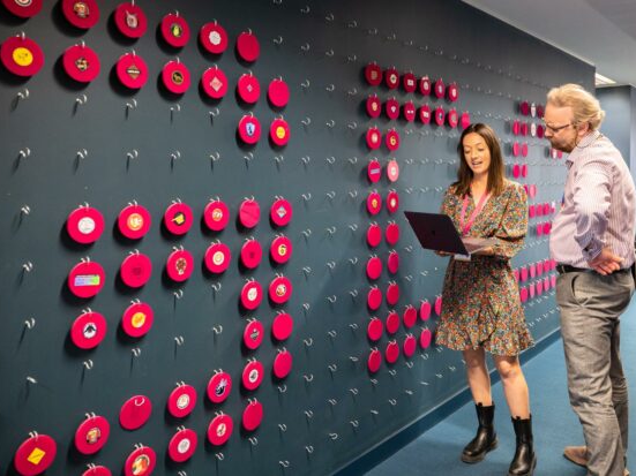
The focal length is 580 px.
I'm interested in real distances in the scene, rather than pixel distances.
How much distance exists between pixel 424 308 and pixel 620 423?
3.33ft

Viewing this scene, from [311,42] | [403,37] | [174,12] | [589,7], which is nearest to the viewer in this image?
[174,12]

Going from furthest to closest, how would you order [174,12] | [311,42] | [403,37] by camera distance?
1. [403,37]
2. [311,42]
3. [174,12]

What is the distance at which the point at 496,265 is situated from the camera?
242 cm

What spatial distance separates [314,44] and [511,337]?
1.43 meters

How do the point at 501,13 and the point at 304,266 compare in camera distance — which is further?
the point at 501,13

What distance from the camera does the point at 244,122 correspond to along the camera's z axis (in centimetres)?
198

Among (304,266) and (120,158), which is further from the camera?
(304,266)

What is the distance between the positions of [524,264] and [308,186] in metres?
2.31

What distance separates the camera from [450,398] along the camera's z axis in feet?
10.5

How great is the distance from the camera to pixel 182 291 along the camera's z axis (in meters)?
1.86

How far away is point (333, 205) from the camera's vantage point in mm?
2417

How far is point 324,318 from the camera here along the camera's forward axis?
241cm

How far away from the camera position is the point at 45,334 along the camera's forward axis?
5.08ft

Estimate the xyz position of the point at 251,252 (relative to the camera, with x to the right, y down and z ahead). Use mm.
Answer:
(-234, 53, 2043)

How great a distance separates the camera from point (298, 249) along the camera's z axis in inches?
89.4

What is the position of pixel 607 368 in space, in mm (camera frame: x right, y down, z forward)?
(1052, 473, 2090)

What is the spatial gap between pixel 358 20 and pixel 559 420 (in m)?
2.28

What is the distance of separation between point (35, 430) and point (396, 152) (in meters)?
1.89

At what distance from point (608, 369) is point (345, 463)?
114cm

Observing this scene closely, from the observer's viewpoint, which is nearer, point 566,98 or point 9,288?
point 9,288

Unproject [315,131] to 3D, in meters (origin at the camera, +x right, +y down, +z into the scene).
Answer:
(-0.01, -0.42, 2.31)

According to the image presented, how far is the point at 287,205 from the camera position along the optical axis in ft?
7.17
